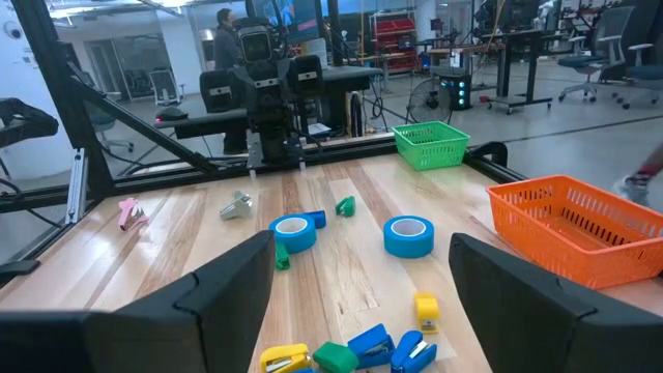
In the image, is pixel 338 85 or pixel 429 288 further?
pixel 338 85

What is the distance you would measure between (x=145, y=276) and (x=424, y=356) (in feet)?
1.127

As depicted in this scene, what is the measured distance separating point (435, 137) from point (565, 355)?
731mm

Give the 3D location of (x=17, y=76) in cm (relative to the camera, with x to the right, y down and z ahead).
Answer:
(-316.7, -112.3, 336.3)

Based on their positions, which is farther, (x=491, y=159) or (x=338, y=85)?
(x=338, y=85)

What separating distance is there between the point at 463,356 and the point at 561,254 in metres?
0.140

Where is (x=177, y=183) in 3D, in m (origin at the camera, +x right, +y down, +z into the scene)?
(-0.326, -0.008, 0.710)

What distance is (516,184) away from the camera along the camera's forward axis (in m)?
0.418

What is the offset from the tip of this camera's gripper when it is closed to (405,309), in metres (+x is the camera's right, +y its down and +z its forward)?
(0.060, 0.098, 0.213)

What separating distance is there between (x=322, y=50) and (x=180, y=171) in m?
0.564

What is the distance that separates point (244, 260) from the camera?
3.24 inches

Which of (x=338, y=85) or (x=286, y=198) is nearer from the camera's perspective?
(x=286, y=198)

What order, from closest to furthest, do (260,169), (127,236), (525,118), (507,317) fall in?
(507,317), (127,236), (260,169), (525,118)

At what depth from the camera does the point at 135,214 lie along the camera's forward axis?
1.861ft

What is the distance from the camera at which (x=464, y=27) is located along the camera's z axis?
182.13 inches

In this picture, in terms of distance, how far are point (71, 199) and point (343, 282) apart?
550mm

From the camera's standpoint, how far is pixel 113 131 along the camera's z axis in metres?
4.719

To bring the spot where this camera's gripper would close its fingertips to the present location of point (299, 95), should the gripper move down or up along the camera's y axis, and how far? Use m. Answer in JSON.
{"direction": "up", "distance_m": 0.170}

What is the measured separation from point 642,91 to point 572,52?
3.617ft

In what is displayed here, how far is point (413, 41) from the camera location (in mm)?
4822

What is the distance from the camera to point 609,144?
3.018 meters

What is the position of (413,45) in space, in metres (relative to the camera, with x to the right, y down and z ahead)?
(1.179, -2.052, 4.820)

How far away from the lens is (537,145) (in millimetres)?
3196

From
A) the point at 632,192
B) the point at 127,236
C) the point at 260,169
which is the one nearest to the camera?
the point at 127,236

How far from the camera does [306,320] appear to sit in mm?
322

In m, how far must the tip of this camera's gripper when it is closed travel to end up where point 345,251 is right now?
0.321

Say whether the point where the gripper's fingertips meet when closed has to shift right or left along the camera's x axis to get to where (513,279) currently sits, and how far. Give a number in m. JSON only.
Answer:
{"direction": "right", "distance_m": 0.030}
